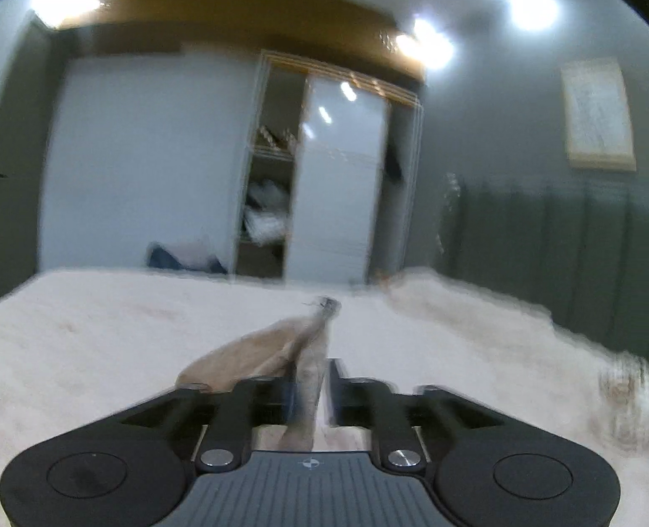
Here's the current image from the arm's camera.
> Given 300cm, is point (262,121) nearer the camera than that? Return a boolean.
true
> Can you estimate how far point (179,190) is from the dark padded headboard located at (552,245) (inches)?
94.0in
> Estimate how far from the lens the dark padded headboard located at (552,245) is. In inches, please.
44.2in
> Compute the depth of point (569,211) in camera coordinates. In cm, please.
103.6cm
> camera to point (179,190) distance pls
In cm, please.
216.5cm
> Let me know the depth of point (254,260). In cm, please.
230.6cm
